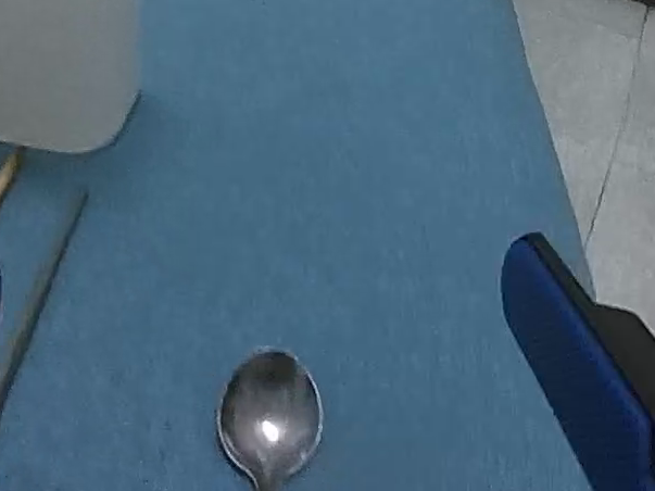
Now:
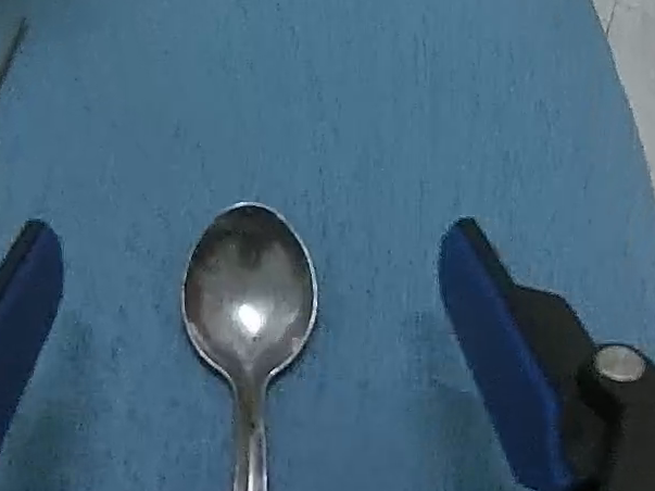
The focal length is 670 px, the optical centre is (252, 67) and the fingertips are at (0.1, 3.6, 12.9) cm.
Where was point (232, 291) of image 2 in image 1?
[256, 410]
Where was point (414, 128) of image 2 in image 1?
[411, 293]
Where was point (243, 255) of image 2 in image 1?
[266, 383]
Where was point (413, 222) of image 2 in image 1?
[405, 366]
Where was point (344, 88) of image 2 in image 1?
[354, 259]
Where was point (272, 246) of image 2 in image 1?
[289, 378]
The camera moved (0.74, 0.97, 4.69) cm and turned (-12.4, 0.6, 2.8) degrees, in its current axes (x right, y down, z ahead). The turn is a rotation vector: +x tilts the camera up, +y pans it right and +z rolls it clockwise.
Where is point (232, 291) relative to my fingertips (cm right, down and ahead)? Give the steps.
Same point in image 1: (256, 410)
Lens distortion: too large to triangulate
Depth ≈ 13.3 cm
Right of the camera ≈ -0.4 cm
Down from the camera ≈ 4.6 cm
From the fingertips = (right, down, depth) − fingertips = (-0.4, 4.6, 13.3) − (0.1, 3.6, 12.9) = (-0.5, 1.0, 0.4) cm
Would the fingertips close on that exact spot? maybe
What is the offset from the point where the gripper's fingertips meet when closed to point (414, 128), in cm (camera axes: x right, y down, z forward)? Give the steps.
Same point in image 1: (411, 293)
Lens distortion: too large to triangulate
Depth ≈ 17.3 cm
Right of the camera = (x − centre x) × depth ÷ focal length = (414 − 252) × 17.3 ÷ 670 = 4.2 cm
Down from the camera = (y − centre y) × depth ÷ focal length = (128 − 67) × 17.3 ÷ 670 = 1.6 cm
From the fingertips = (right, down, depth) − fingertips = (4.2, 1.6, 17.3) − (0.1, 3.6, 12.9) = (4.1, -2.0, 4.4) cm
Would the fingertips close on that exact spot? no
